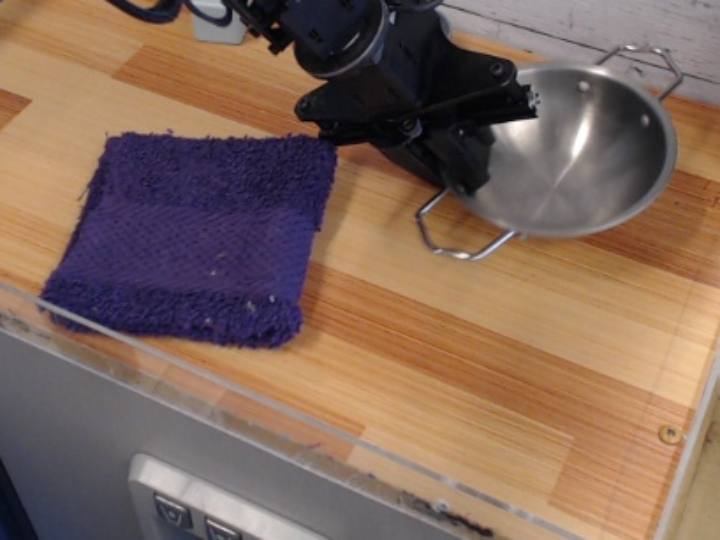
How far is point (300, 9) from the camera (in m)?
0.373
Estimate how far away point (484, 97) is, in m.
0.431
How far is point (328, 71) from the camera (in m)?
0.392
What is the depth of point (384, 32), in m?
0.390
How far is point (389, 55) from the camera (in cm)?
40.2
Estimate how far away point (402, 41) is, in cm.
41.1
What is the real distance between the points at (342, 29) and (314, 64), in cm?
1.9
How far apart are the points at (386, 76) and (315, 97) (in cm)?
6.1
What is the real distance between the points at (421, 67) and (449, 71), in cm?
1.1
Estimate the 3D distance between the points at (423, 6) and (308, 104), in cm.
6.7
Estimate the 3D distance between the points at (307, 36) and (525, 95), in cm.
9.4
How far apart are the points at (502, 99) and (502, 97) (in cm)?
0.1
